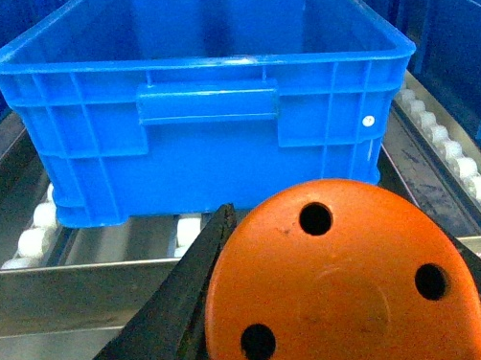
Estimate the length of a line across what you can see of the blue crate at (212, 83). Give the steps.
True span: about 30.0 cm
Endpoints: (13, 107), (407, 60)
Span in the image = sqrt((407 - 13)^2 + (107 - 60)^2) = 397 px
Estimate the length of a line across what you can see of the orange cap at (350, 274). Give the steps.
True span: about 4.4 cm
Endpoints: (213, 274), (469, 274)
Span in the image = 469 - 213 = 256 px
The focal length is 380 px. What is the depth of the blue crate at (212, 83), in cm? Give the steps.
Distance = focal length * true span / span in the image = 380 * 30.0 / 397 = 28.7 cm
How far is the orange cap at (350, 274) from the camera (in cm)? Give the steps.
Distance = focal length * true span / span in the image = 380 * 4.4 / 256 = 6.5 cm
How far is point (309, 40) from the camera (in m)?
0.636
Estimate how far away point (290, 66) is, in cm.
27.8
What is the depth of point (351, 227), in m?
0.066
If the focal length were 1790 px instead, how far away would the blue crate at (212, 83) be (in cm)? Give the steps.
Distance = focal length * true span / span in the image = 1790 * 30.0 / 397 = 135.3 cm
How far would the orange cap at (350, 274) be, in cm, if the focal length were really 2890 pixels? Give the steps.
Distance = focal length * true span / span in the image = 2890 * 4.4 / 256 = 49.7 cm
